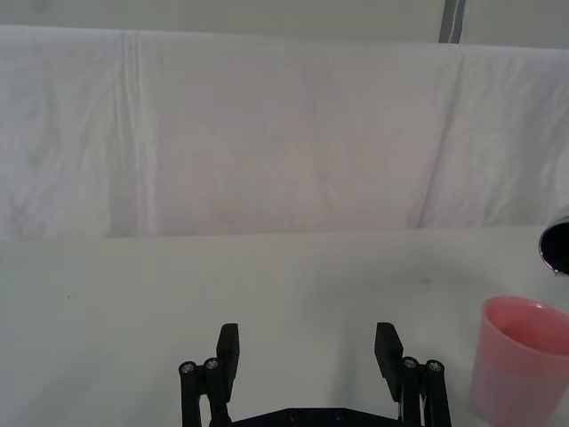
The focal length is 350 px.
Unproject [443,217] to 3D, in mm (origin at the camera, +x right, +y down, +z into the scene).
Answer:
(299, 7, 675)

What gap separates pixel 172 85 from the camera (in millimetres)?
513

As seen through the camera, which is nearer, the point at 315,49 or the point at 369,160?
the point at 315,49

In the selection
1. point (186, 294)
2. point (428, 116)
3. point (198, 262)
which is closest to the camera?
point (186, 294)

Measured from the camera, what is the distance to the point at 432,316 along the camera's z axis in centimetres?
40.4

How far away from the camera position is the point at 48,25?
20.68 inches

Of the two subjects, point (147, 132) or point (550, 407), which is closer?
point (550, 407)

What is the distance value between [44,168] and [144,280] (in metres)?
0.261

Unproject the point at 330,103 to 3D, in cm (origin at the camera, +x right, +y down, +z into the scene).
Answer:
(6.7, -17.3, 55.4)

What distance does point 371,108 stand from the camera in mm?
565

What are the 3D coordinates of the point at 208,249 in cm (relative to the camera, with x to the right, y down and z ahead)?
(-12.0, 5.4, 53.6)

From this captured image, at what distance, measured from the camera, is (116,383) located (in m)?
0.309

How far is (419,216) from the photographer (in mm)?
666

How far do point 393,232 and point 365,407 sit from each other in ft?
1.166

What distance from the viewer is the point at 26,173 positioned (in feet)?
1.774

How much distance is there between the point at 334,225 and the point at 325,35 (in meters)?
0.331

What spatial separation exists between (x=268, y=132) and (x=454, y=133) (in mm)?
321

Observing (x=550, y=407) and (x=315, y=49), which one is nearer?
(x=550, y=407)

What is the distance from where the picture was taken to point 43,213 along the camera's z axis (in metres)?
0.571

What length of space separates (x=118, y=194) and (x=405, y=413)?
56.3cm

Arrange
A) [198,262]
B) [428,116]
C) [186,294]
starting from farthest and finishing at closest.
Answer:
[428,116]
[198,262]
[186,294]

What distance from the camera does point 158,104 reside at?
20.59 inches

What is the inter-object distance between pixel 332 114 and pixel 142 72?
0.288 metres
